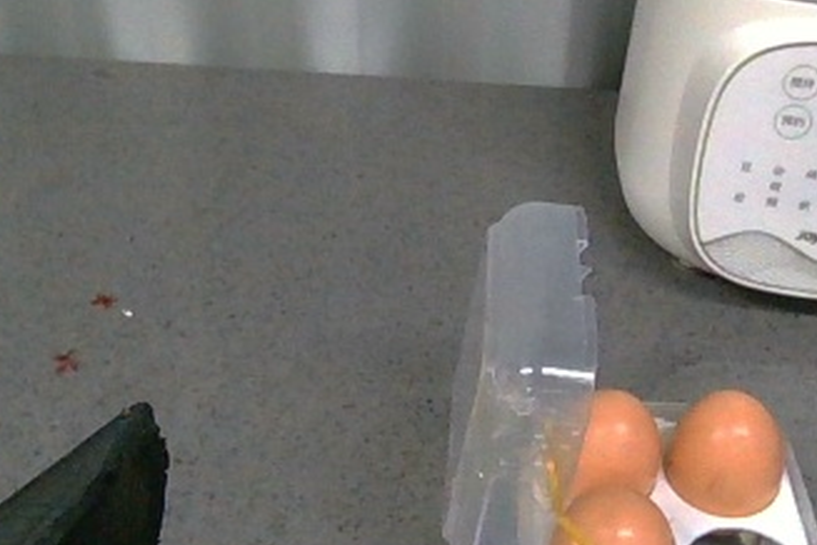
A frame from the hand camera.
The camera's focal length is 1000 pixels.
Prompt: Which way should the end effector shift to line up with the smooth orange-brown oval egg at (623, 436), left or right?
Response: Looks like right.

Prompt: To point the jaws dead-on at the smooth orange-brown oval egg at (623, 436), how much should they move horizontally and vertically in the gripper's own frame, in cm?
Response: Move 4.1 cm right and 16.8 cm down.

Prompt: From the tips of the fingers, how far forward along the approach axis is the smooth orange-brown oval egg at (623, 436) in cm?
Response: About 19.1 cm along the axis.

